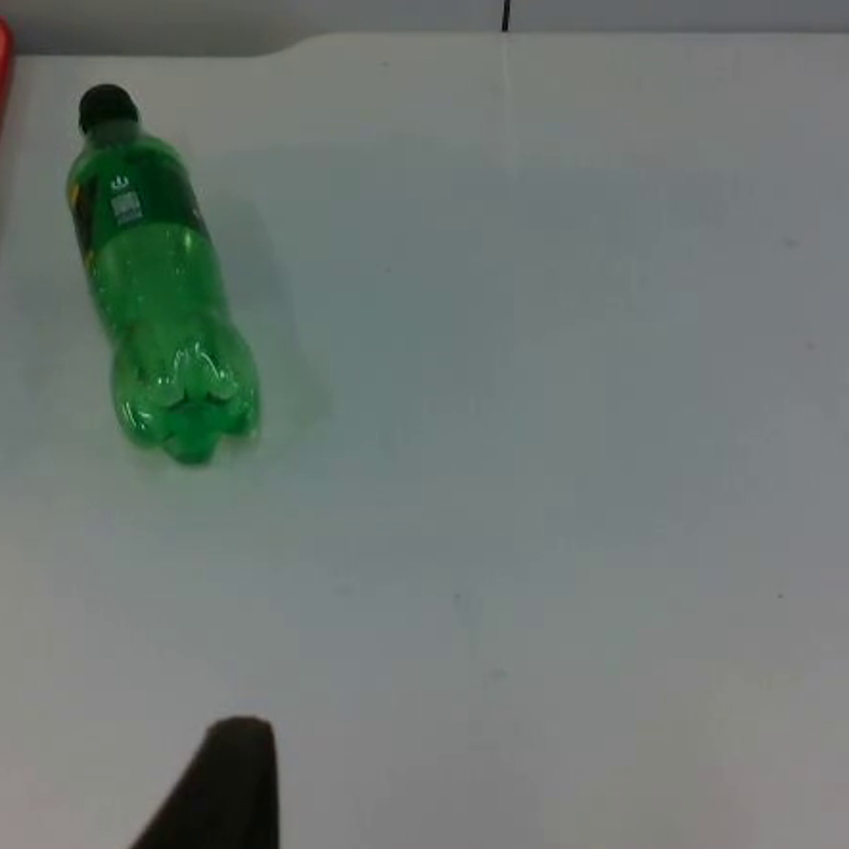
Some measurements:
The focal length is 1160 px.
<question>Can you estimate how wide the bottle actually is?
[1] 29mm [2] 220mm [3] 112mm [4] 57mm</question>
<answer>[4]</answer>
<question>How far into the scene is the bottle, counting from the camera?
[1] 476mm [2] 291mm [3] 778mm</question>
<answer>[1]</answer>
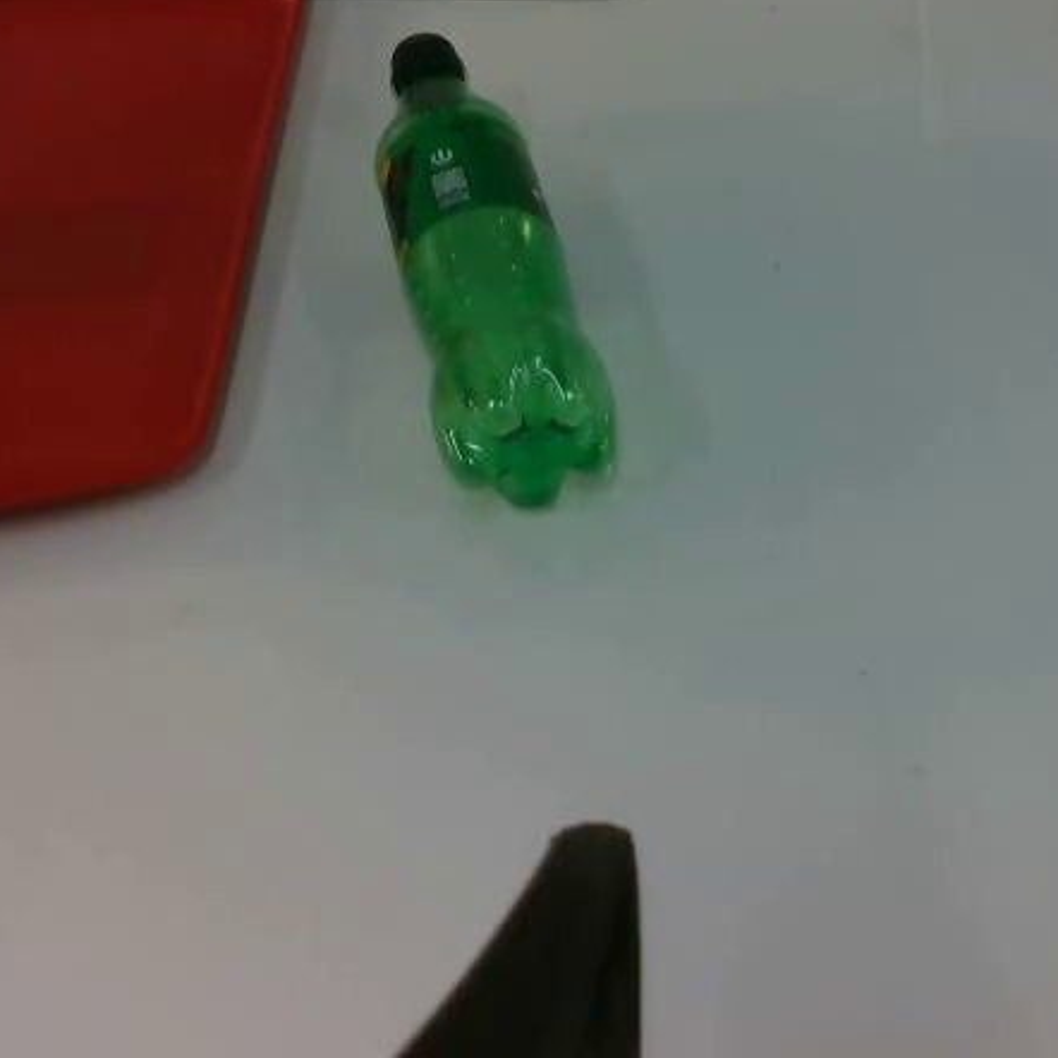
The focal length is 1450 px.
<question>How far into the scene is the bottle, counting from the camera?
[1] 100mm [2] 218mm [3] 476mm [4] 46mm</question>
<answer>[3]</answer>
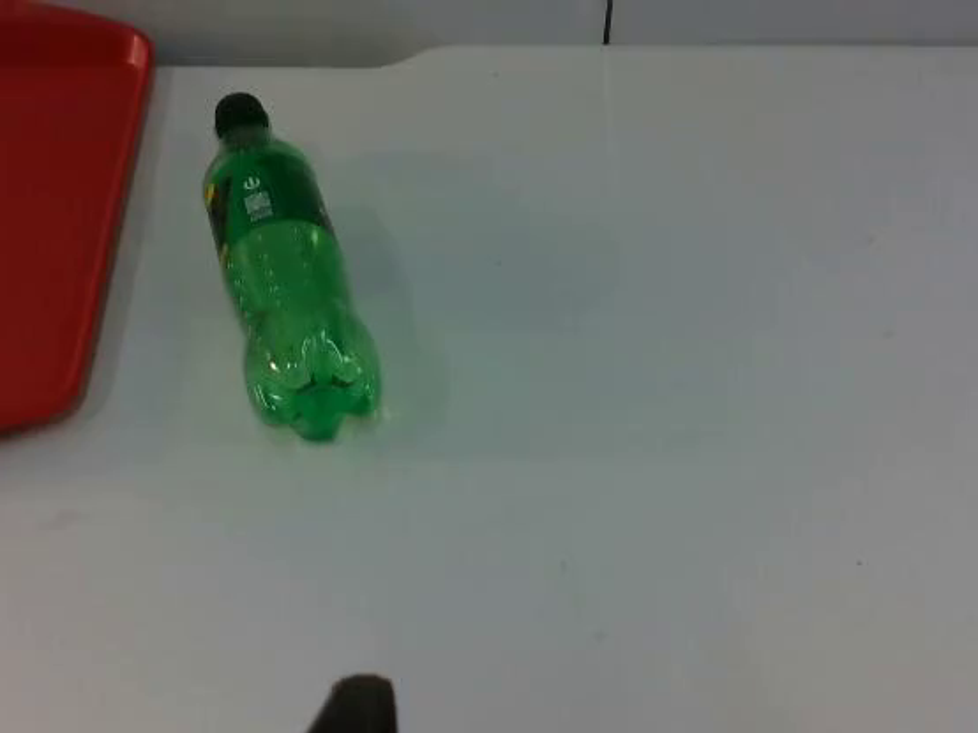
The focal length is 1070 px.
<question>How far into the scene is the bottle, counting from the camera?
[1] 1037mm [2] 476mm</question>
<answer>[2]</answer>
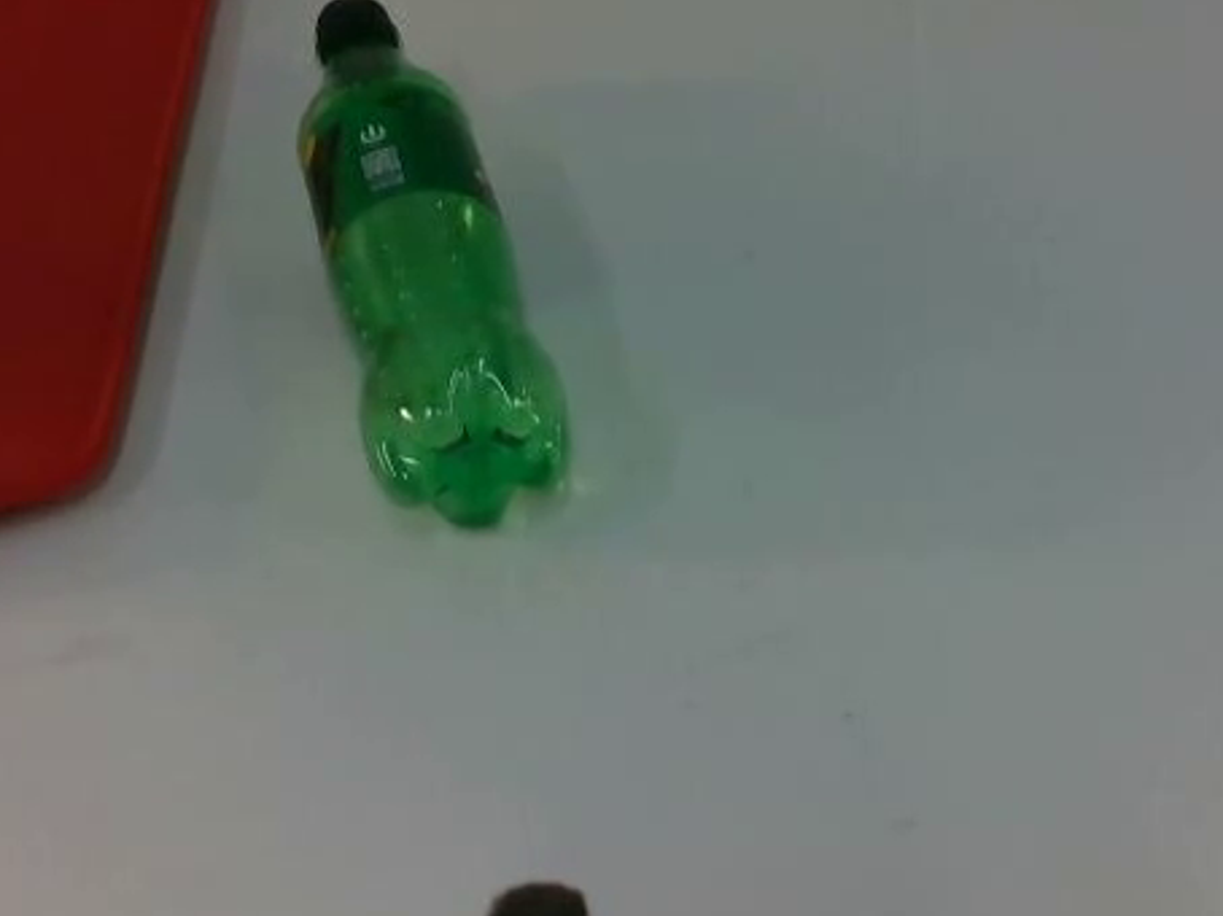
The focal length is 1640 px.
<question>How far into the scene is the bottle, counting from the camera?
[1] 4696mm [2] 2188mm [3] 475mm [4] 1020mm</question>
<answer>[3]</answer>
